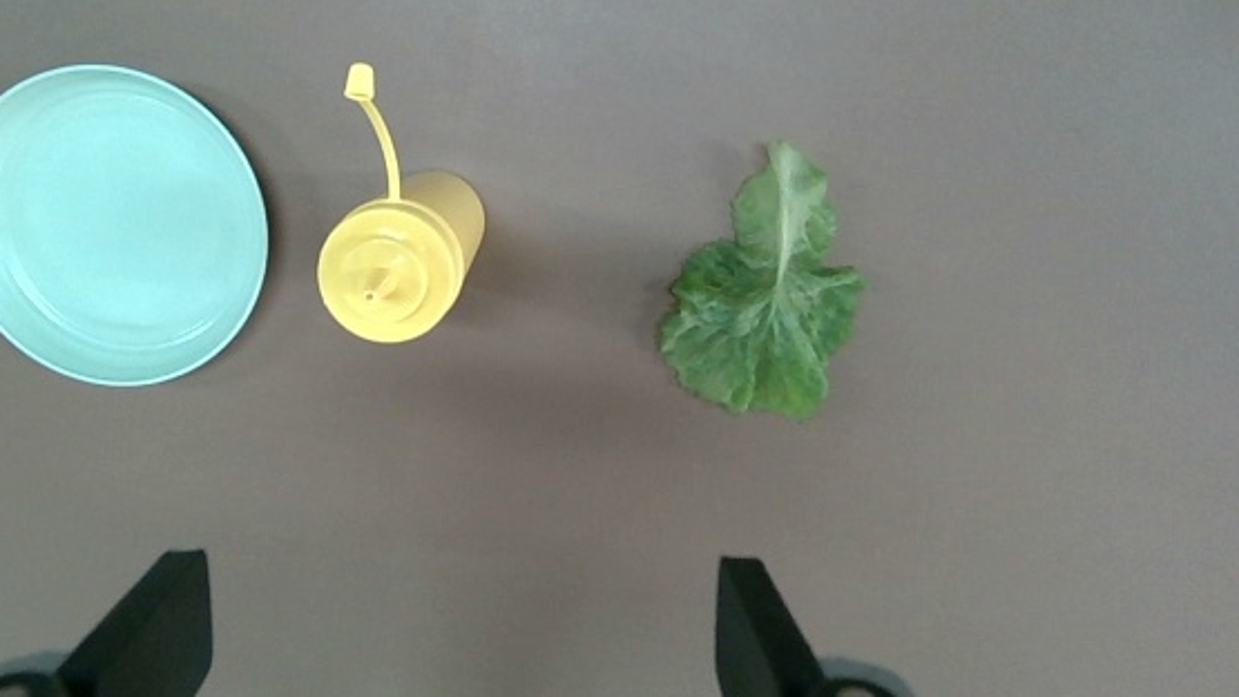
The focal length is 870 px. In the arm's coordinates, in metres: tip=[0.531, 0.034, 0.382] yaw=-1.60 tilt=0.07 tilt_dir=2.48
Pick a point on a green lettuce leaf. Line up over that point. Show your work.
Green lettuce leaf: pixel (751, 336)
Where the gripper would land: (531, 253)
Error right in the image ≈ 0.137 m
Error up in the image ≈ -0.051 m
Image right, in the arm's axes = (cos(yaw), sin(yaw)) = (cos(-1.60), sin(-1.60)) = (-0.029, -1.000)
Image up, in the arm's axes = (-sin(yaw), cos(yaw)) = (1.000, -0.029)
Move = error right × image right + error up × image up = 0.137 × (-0.029, -1.000) + (-0.051) × (1.000, -0.029) = (-0.055, -0.136) m
Goal = tip + move = (0.531, 0.034) + (-0.055, -0.136) = (0.476, -0.102) m
Length of the move = √((-0.055)² + (-0.136)²) = 0.147 m
Lined up before the move (within 0.02 m)? 0.147 ≥ 0.02, so no
